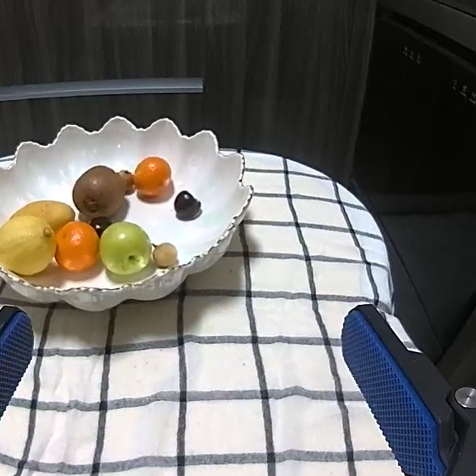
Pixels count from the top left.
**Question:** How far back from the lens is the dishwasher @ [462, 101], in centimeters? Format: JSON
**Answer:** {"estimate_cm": 54.2}

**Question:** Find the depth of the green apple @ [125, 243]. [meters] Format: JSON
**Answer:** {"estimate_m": 0.367}

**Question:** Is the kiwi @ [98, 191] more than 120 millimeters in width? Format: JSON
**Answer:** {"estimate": false}

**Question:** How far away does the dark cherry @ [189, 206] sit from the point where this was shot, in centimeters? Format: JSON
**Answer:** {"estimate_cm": 44.5}

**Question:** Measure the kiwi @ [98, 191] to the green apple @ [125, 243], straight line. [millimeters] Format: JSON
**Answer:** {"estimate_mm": 87}

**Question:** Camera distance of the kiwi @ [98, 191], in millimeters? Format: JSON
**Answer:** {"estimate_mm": 431}

